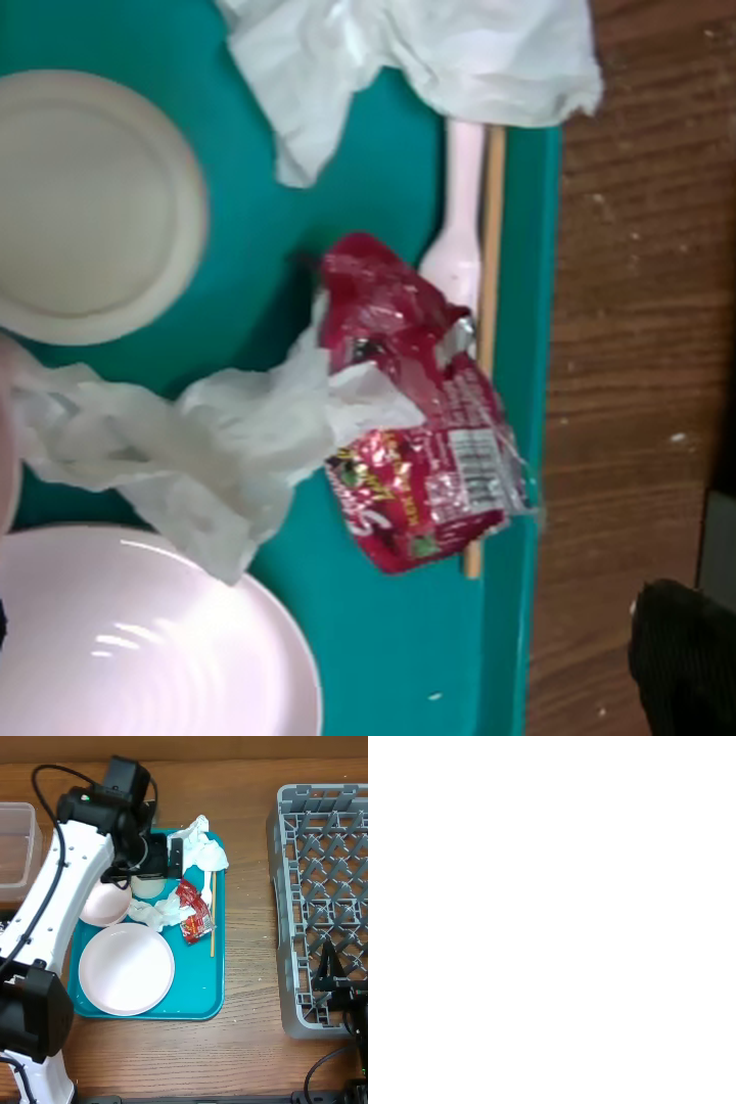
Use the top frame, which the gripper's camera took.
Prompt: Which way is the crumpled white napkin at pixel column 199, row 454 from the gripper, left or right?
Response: left

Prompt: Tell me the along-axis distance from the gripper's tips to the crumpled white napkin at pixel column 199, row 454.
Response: 11.0 cm

